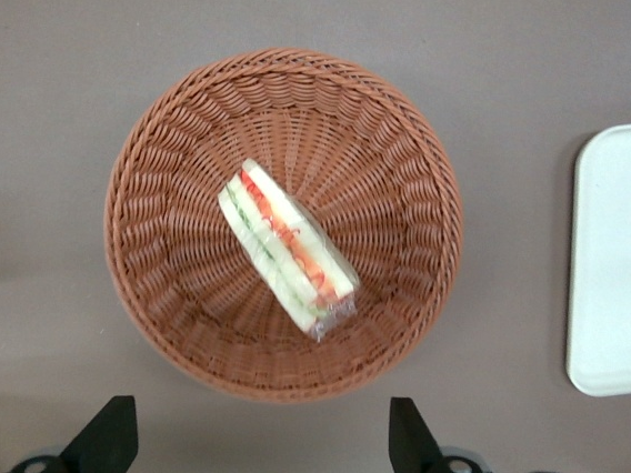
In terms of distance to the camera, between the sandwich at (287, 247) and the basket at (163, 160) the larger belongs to the basket.
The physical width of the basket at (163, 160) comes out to 29 centimetres.
